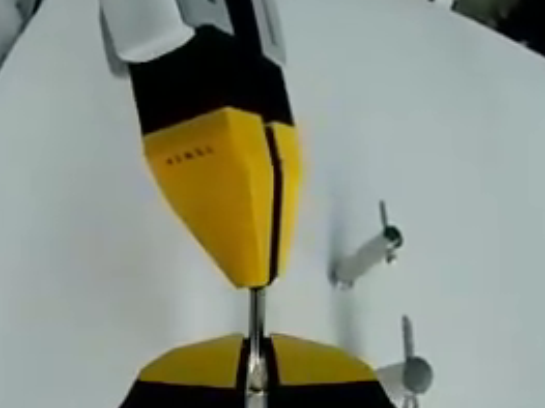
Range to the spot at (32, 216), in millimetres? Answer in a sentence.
The spot at (32, 216) lies at roughly 226 millimetres from the camera.
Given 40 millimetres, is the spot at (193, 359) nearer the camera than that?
no
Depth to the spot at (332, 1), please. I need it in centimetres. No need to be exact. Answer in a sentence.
The distance between the lens and the spot at (332, 1) is 45 centimetres.
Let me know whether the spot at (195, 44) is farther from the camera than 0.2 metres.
no
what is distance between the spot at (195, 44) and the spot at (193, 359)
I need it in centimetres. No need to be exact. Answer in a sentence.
Between the spot at (195, 44) and the spot at (193, 359), the distance is 8 centimetres.
